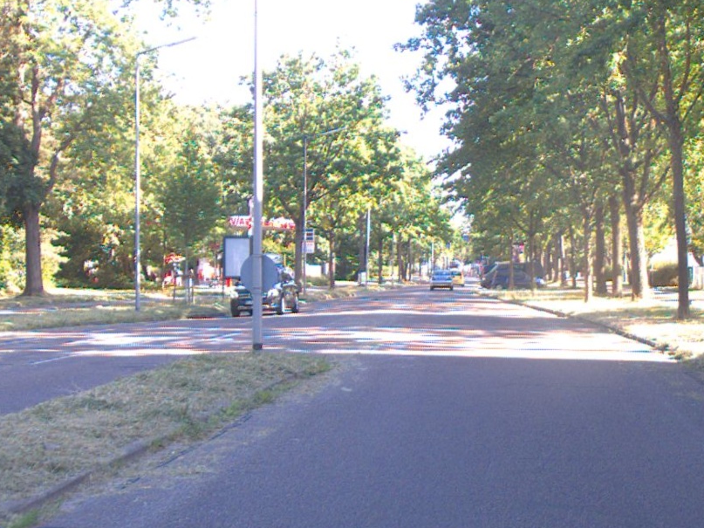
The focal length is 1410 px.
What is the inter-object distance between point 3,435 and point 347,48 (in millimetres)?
68745

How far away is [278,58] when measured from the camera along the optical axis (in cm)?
7925

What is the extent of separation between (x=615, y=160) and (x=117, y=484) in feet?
138

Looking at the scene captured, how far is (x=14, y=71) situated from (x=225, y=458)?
4731cm

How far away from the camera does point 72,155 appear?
6170 centimetres

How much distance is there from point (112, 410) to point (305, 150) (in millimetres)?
64659

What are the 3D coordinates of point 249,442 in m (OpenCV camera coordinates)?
(-0.89, 1.48, 12.22)

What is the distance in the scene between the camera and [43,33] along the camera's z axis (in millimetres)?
53736

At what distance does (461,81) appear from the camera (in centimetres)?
5290

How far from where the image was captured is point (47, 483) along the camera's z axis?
31.0 feet

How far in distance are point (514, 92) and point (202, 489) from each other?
4709 centimetres

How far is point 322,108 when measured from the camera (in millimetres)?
79410

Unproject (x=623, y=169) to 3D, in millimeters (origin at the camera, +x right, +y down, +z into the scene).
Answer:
(9848, -3270, 50862)

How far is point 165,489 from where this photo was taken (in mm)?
9663

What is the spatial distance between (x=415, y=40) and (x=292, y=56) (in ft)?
86.2

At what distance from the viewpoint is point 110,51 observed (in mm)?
54403

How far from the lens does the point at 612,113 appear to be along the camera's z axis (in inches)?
2098

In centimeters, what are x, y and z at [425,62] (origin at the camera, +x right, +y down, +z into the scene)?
(260, -682, 5006)
